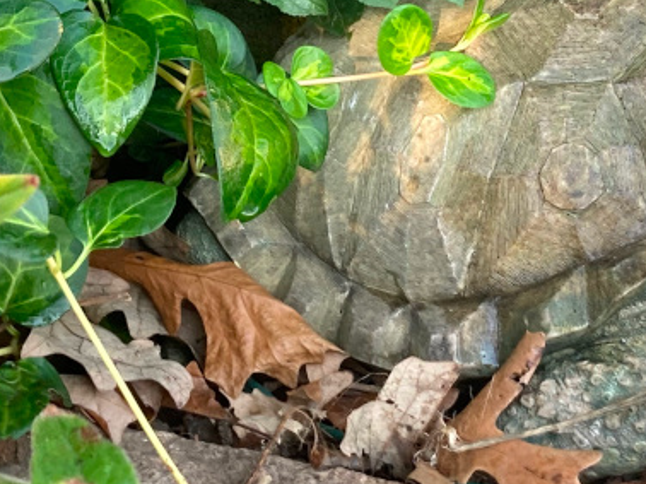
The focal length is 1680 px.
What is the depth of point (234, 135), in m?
0.762
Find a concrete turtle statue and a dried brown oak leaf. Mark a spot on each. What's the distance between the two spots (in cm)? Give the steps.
Concrete turtle statue: pixel (578, 200), depth ≈ 87.1 cm
Dried brown oak leaf: pixel (224, 317), depth ≈ 87.5 cm
Gap in the image plane ≈ 19.4 cm
Depth gap = 87.5 − 87.1 = 0.4 cm
Distance = √(gap in the image plane² + depth gap²) = √(19.4² + 0.4²) = 19.4 cm
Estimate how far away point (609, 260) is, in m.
0.887
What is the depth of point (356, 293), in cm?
91.5
